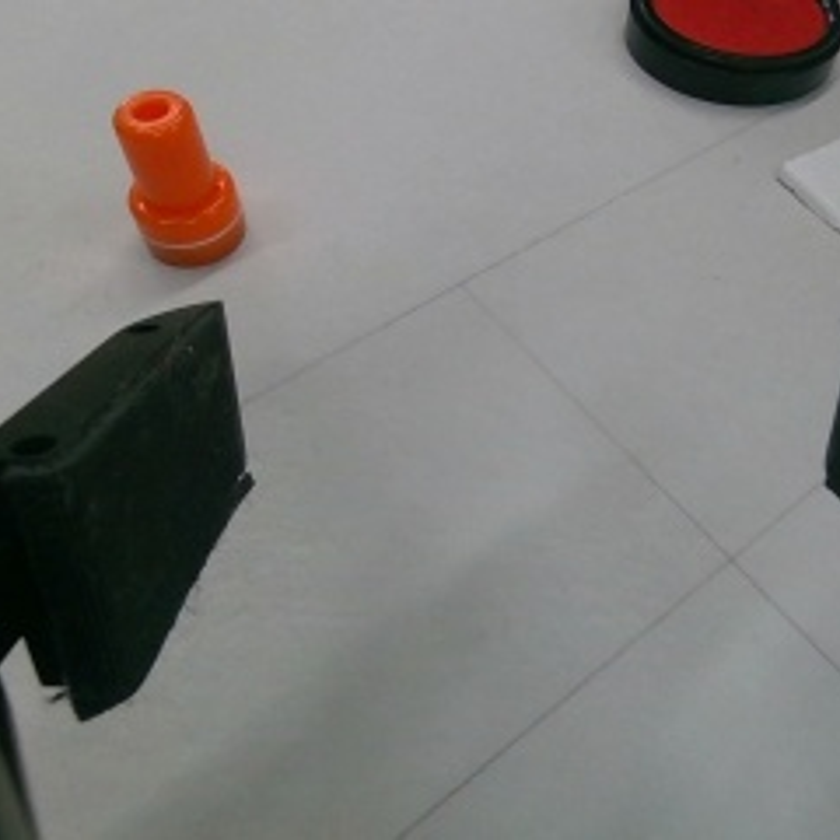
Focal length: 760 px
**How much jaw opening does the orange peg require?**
23 mm

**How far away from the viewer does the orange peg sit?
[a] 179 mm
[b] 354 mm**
[a] 179 mm

